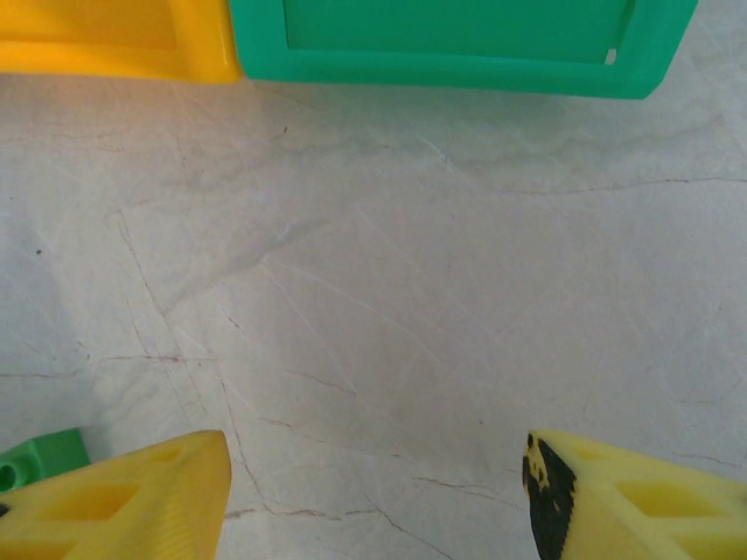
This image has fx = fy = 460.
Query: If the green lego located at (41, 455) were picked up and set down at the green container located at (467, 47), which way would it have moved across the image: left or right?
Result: right
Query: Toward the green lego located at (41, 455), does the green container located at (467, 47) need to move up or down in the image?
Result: down
